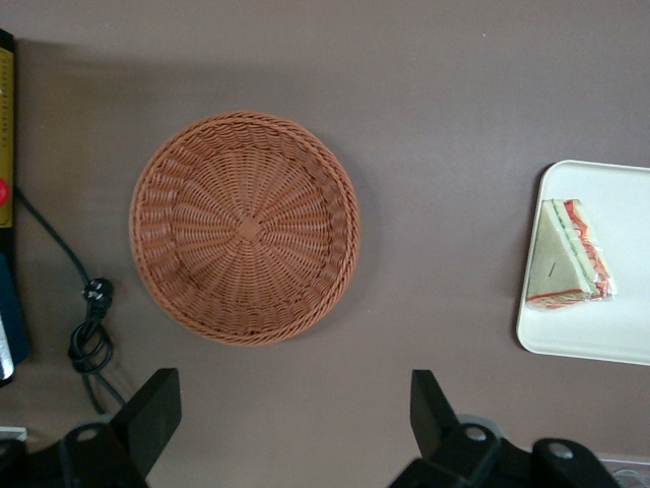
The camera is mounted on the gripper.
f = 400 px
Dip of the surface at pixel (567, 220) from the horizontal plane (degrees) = 45 deg
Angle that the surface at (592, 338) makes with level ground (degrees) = 2 deg
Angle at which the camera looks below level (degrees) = 84 deg
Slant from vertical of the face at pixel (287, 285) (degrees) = 83 deg
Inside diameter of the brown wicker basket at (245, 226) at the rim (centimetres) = 27 cm
